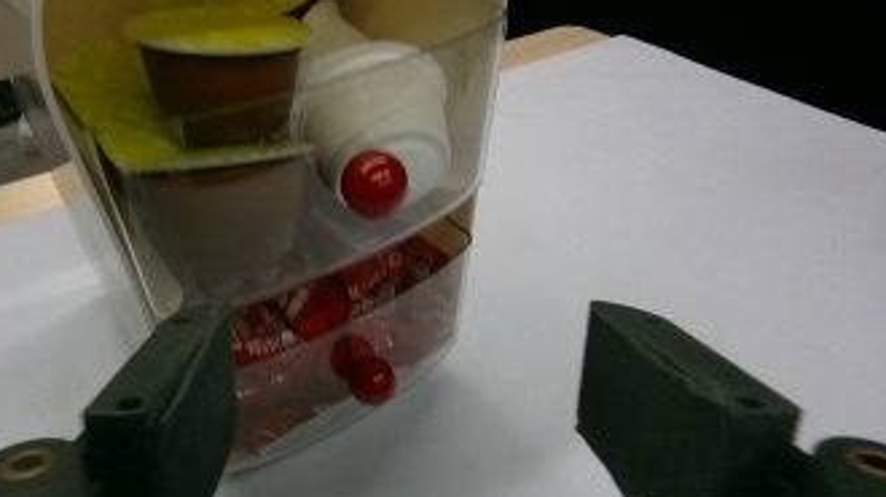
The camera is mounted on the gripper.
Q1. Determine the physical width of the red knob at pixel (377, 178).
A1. 1.6 centimetres or so.

